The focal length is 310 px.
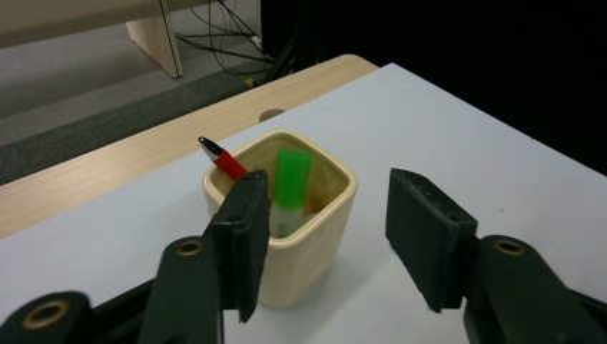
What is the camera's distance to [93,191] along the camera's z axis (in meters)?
0.347

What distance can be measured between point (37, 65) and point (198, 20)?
95.7cm

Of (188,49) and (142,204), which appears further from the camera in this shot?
(188,49)

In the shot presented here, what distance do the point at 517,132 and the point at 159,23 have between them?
5.116 feet

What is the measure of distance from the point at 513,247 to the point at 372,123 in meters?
0.376

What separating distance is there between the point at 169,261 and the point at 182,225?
25.9cm

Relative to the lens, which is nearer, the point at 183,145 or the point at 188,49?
the point at 183,145

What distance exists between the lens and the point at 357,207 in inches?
13.18

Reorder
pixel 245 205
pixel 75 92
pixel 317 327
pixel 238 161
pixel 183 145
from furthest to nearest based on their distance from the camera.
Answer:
pixel 75 92
pixel 183 145
pixel 317 327
pixel 238 161
pixel 245 205

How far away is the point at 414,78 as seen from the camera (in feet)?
1.696

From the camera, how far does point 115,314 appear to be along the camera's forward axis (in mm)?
62

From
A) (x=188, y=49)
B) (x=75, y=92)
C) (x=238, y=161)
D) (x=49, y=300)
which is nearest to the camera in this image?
(x=49, y=300)

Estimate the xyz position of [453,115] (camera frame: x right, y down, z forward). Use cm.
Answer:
(21.9, -8.3, 45.4)

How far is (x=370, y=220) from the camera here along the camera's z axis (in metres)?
0.324

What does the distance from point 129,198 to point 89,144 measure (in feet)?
4.022

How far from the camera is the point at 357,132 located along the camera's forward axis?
417 millimetres

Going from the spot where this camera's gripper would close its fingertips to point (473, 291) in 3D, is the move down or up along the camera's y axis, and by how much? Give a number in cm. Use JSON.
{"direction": "down", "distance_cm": 2.0}

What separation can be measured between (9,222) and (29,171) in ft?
3.772

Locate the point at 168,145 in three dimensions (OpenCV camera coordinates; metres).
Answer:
(-0.176, -0.035, 0.405)

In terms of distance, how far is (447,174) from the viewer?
0.375 metres

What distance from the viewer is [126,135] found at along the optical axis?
4.431ft

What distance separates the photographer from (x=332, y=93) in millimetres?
472

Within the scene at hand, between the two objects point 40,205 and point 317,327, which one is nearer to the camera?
point 317,327

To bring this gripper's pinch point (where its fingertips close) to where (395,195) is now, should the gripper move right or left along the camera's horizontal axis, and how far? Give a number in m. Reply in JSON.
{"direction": "right", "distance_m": 0.019}

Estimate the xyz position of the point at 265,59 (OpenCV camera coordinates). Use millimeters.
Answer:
(-218, -650, 1790)

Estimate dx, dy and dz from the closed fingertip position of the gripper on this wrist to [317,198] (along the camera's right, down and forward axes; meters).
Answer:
(0.002, 0.014, 0.145)

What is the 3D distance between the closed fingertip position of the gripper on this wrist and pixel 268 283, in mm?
123
